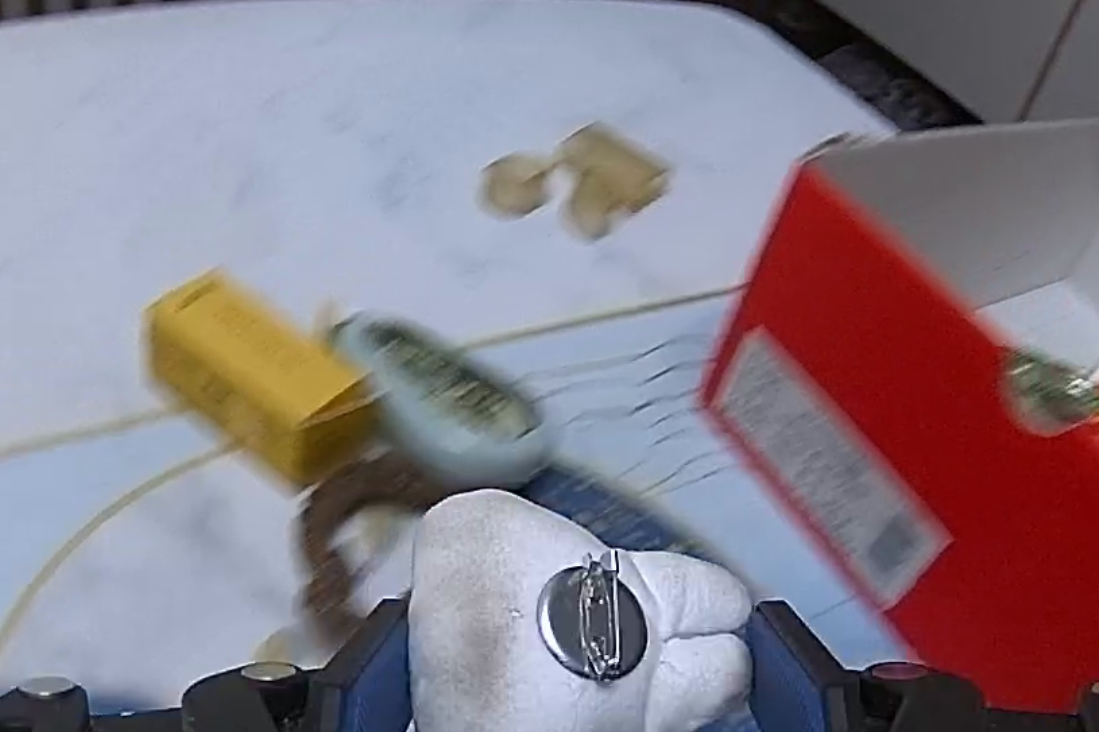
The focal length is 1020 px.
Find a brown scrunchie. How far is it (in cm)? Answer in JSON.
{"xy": [387, 479], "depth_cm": 30.7}
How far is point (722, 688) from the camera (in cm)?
14.2
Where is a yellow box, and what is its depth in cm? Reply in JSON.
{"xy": [223, 351], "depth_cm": 29.9}
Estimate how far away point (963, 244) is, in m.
0.423
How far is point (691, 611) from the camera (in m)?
0.146
